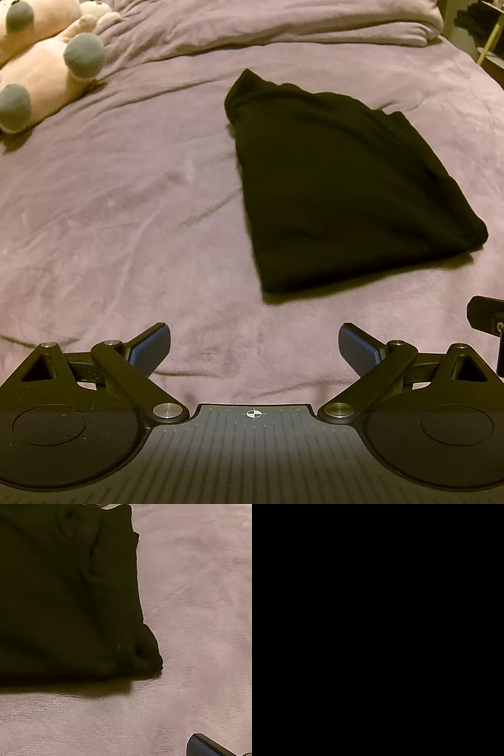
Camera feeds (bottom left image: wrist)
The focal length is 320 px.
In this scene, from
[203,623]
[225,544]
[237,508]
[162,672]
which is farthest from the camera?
[237,508]

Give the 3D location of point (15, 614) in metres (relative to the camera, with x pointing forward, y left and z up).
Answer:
(0.232, 0.082, 0.013)

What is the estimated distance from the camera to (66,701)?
0.225 meters

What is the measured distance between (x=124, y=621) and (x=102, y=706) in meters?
0.064

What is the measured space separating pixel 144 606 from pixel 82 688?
0.323ft

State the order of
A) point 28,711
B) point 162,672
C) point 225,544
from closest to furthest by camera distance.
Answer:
point 28,711, point 162,672, point 225,544

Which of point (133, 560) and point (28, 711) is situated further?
point (133, 560)

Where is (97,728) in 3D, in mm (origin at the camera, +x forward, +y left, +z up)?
(217, 19, -68)

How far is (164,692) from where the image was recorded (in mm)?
238

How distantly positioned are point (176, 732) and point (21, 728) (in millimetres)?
110

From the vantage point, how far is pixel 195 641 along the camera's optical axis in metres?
0.269

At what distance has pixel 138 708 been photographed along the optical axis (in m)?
0.228

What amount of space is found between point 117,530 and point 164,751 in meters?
0.236

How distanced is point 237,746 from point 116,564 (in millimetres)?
189

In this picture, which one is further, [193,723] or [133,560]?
[133,560]

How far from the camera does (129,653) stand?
227 millimetres

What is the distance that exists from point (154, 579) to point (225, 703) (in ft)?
0.457

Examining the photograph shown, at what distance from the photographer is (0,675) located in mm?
212

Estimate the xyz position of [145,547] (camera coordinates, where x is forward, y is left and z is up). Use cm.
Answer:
(34.3, -2.2, 9.0)

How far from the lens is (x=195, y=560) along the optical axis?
33.8 cm

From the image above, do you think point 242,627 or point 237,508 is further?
point 237,508

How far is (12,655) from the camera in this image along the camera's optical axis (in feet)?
0.712

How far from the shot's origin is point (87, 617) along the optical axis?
242mm
